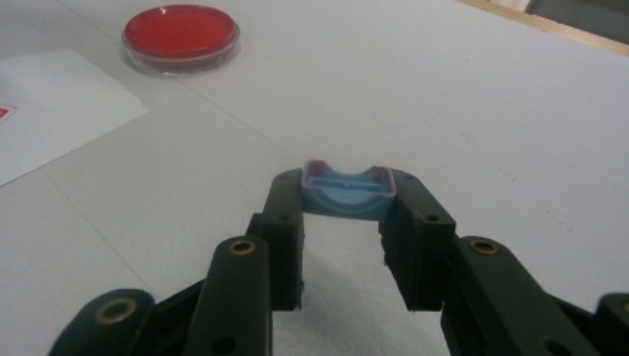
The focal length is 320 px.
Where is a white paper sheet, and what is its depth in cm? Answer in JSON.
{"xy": [73, 104], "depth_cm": 18.7}
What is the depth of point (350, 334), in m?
0.118
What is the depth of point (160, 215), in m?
0.144
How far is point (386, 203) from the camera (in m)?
0.080
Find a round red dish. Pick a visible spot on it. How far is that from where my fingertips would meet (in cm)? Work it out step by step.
Where the fingertips would meet: at (339, 202), depth ≈ 11.2 cm
Round red dish: at (180, 37), depth ≈ 22.2 cm
Forward = object depth - fingertip depth = 22.2 - 11.2 = 11.0 cm
Right of the fingertips ≈ -10.1 cm
Down from the fingertips ≈ -10.6 cm
Total distance = √(forward² + right² + down²) = √(11.0² + (-10.1)² + (-10.6)²) = 18.3 cm
